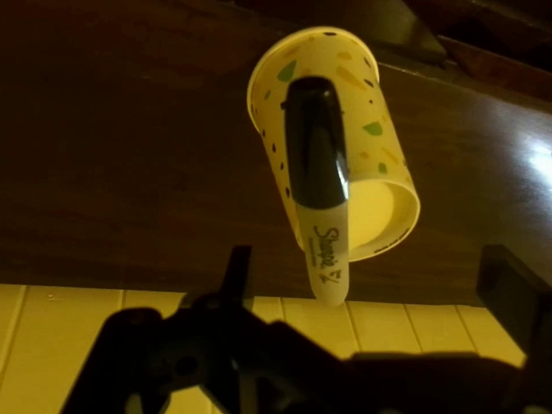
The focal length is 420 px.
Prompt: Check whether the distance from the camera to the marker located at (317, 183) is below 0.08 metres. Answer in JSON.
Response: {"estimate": false}

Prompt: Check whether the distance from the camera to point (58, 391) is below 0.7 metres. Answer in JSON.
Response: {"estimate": true}

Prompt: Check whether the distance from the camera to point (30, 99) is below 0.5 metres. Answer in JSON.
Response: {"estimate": true}

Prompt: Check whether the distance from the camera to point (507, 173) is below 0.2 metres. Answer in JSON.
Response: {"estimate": false}

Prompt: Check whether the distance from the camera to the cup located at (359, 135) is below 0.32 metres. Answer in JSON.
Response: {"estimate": true}

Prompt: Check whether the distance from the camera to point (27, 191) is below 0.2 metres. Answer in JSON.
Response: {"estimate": false}

